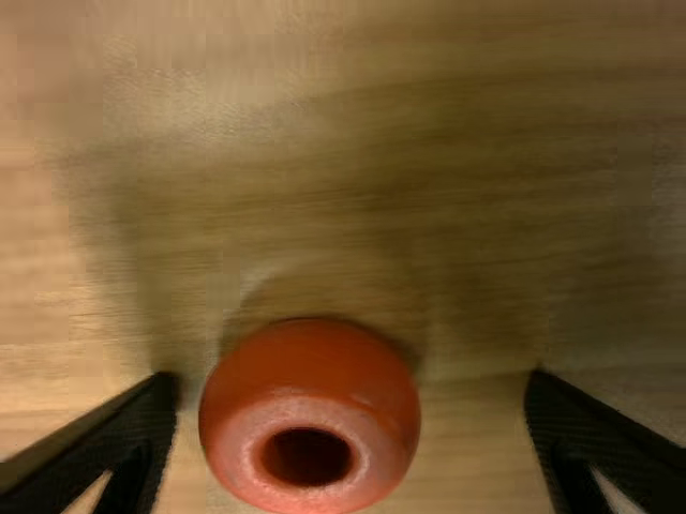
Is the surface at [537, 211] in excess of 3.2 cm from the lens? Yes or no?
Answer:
Yes.
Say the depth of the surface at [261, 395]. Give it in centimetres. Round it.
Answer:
Around 7 cm.
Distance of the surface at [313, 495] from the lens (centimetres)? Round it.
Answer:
Approximately 8 cm.
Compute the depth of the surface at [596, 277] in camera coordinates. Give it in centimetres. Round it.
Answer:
Estimated at 8 cm.
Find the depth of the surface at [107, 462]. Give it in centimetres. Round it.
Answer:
6 cm.
